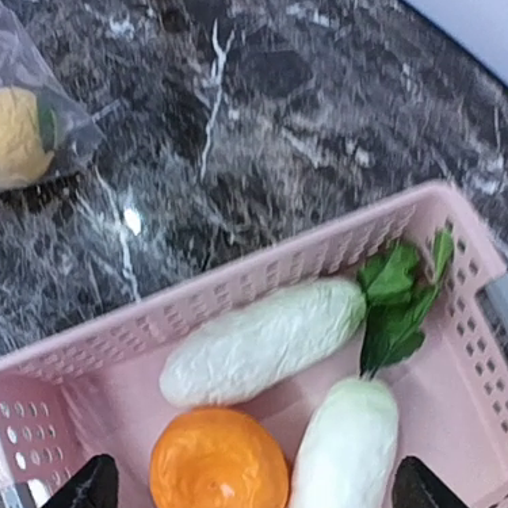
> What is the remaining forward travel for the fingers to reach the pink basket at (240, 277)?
Approx. 14.9 centimetres.
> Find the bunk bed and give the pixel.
I can't see the bunk bed here.
